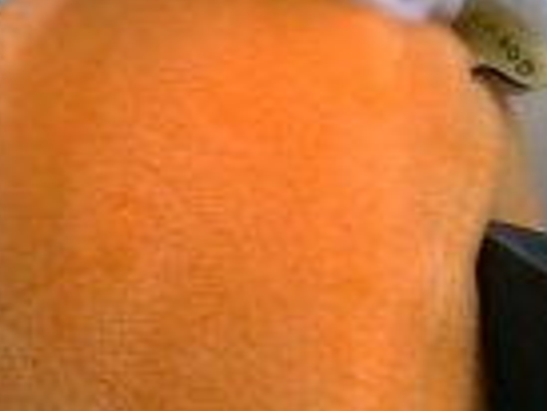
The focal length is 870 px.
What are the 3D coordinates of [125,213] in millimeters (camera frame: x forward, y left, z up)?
(78, 13, -1)

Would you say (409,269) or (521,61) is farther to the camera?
(521,61)

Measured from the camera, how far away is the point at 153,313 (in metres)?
0.075

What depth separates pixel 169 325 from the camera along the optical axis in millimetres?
75

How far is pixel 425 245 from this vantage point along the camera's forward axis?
0.084 metres

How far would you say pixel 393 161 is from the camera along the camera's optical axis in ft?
0.277

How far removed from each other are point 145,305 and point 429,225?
2.8 cm

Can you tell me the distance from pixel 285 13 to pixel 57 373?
42mm

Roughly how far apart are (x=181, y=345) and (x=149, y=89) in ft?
0.082

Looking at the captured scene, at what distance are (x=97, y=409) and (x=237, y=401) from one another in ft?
0.039

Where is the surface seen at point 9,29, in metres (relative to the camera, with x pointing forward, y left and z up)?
(0.092, 0.029, 0.019)

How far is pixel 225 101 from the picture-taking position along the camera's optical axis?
8.3 cm

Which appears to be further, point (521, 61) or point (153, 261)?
point (521, 61)

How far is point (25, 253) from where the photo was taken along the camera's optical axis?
0.256ft

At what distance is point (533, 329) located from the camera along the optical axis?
0.281 feet

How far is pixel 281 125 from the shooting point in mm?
83

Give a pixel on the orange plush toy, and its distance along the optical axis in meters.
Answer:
[185,321], 0.075 meters
